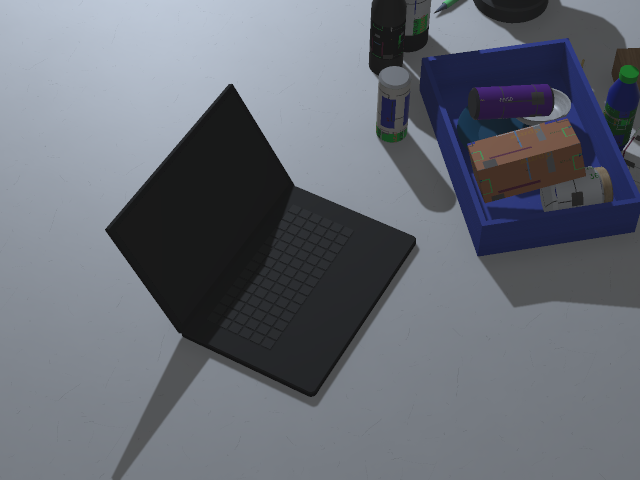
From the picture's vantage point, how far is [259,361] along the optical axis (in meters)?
2.084

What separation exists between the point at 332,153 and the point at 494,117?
0.902ft

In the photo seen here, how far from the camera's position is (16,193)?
2.306m

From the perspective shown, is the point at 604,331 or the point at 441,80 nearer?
the point at 604,331

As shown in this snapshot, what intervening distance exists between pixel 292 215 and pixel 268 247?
0.076 metres

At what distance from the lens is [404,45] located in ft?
8.238

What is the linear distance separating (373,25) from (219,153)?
1.344 ft

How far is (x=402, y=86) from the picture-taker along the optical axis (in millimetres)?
2281

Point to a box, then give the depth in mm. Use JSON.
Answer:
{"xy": [526, 159], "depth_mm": 2180}

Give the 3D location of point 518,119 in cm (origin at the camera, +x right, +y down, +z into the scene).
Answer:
(33.0, -20.1, 235.6)

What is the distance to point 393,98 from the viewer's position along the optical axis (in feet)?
7.533

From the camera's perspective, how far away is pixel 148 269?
6.785ft

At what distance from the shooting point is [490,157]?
2.204 meters

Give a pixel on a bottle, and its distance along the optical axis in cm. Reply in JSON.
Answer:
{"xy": [622, 105], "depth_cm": 228.7}

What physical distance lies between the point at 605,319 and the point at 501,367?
0.188 metres

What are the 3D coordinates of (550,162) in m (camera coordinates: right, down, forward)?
(0.356, -0.120, 2.187)

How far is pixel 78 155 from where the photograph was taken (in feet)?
7.742

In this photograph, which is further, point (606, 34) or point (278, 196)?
point (606, 34)

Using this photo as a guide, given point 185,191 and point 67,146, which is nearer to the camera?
point 185,191
